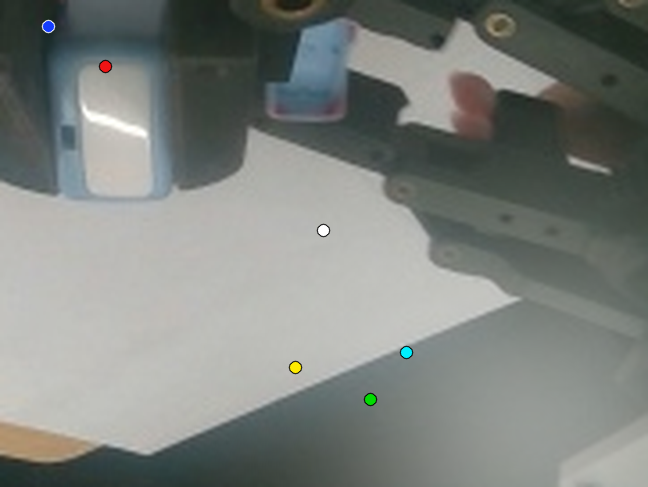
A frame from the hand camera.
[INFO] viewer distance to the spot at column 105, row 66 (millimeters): 83
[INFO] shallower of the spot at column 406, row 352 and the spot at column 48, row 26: spot at column 48, row 26
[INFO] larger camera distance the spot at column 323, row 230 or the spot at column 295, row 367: spot at column 295, row 367
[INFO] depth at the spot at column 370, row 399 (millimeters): 1223
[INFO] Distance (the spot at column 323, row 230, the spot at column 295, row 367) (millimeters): 164
